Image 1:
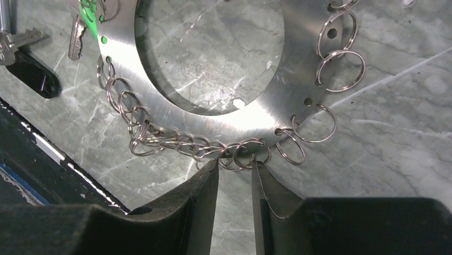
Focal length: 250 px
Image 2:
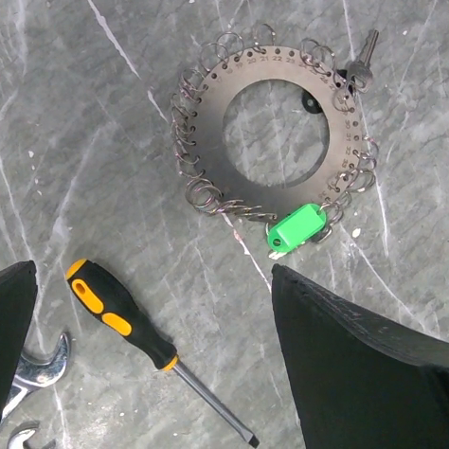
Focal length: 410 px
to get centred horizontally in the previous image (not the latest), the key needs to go right.
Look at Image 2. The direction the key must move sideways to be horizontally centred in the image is left.
